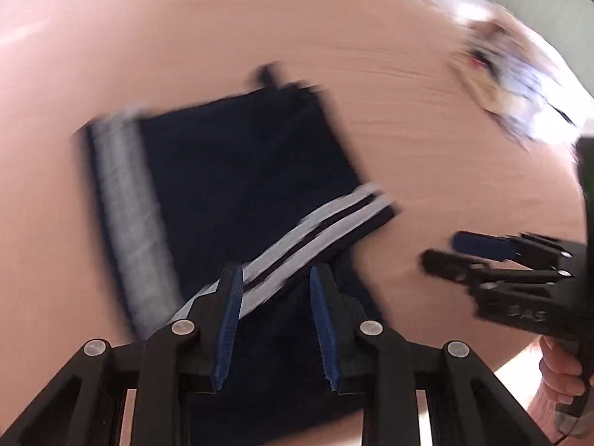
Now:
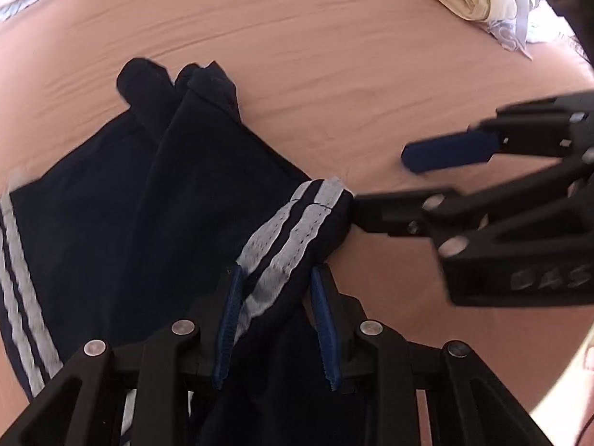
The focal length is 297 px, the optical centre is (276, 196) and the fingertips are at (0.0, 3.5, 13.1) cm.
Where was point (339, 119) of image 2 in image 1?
[385, 151]
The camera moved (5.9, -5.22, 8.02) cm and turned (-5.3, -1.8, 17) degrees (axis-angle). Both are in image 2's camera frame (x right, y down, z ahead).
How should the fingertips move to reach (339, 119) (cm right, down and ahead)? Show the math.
Same point in image 1: (385, 151)
Lens distortion: too large to triangulate
Estimated depth ~ 22.6 cm
Right of the camera ~ 5.0 cm
Down from the camera ~ -6.1 cm
From the fingertips = (right, down, depth) - fingertips = (5.0, -6.1, 22.6) - (0.0, 3.5, 13.1) = (5.0, -9.6, 9.5) cm
Between the fingers? no
